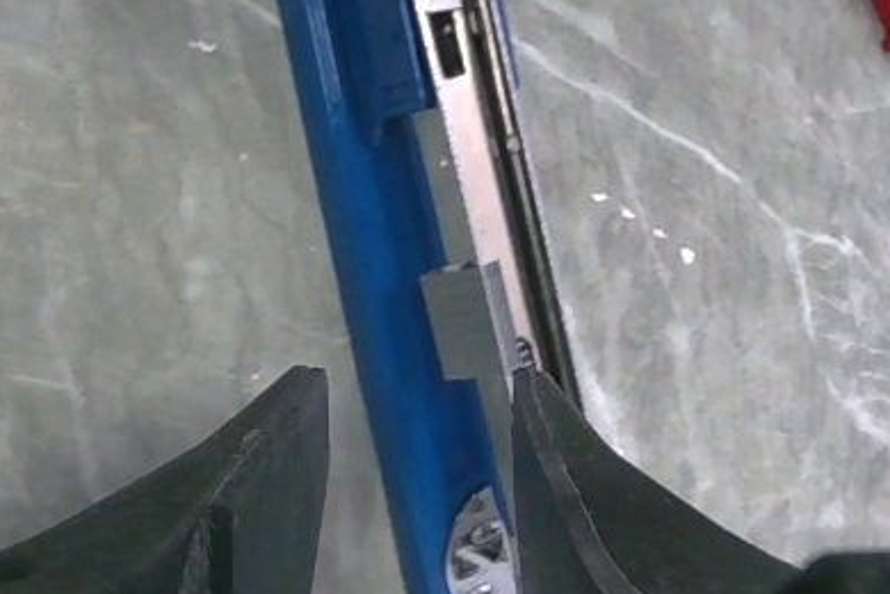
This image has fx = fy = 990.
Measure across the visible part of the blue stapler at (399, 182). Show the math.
Actual size ≈ 3.8 cm
Edge pixels: (320, 199), (525, 156)
Apparent size = √((525 − 320)² + (199 − 156)²) = 209 px
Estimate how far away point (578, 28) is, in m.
0.212
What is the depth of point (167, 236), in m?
0.167
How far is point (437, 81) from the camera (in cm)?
16.2
